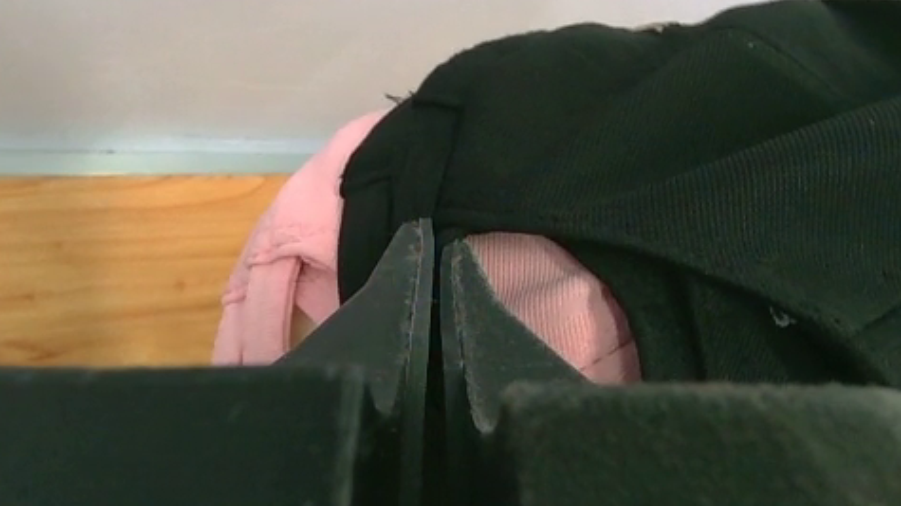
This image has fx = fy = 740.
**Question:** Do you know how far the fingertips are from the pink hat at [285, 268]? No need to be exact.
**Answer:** Approximately 5 centimetres.

